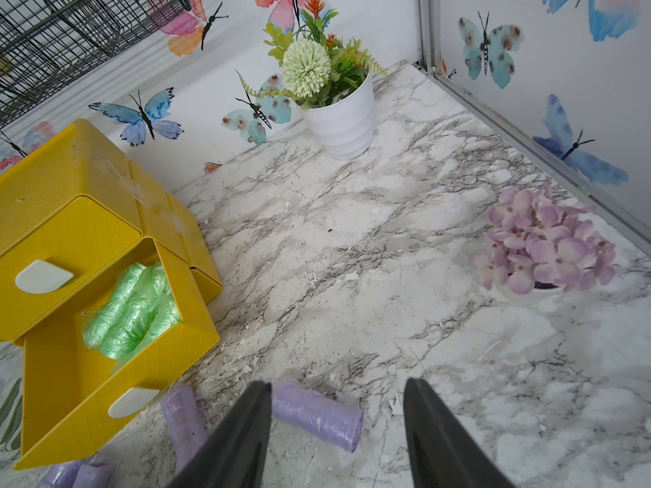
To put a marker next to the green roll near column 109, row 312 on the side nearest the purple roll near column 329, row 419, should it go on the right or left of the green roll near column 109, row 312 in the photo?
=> right
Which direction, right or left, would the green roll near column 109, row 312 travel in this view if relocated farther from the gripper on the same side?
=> left
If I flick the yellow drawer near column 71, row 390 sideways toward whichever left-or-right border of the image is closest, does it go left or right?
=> left
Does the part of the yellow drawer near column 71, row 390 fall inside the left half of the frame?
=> yes
